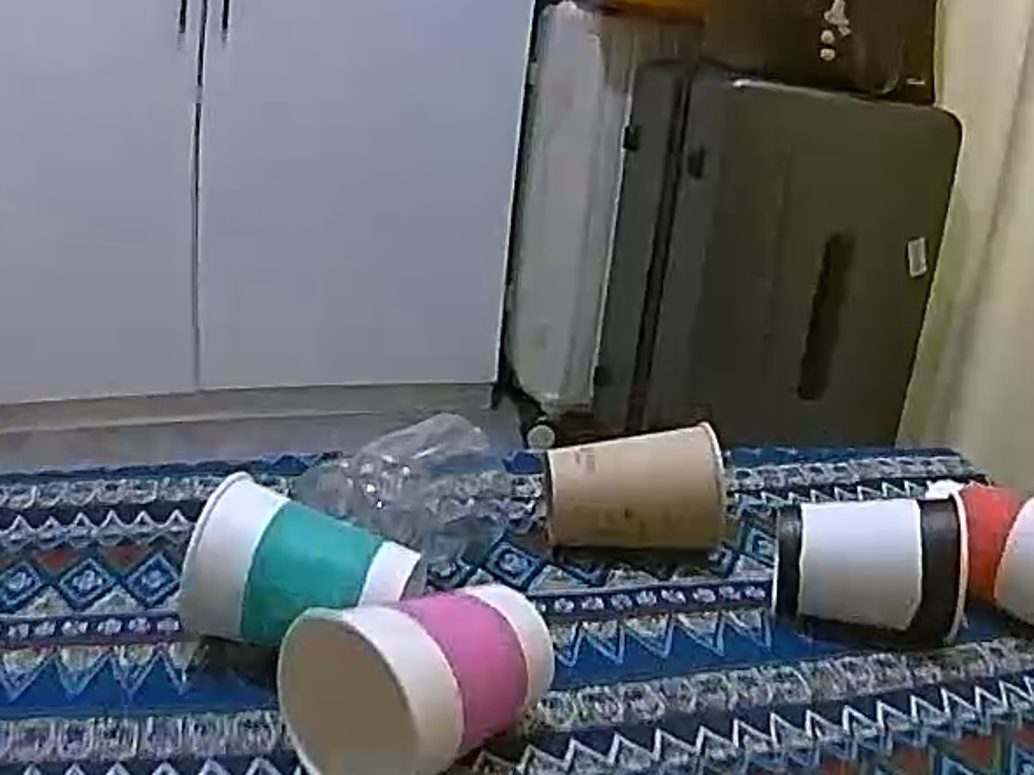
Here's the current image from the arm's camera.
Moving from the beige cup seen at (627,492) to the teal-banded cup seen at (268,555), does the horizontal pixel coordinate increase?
no
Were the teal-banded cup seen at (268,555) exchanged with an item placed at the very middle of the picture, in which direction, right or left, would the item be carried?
left
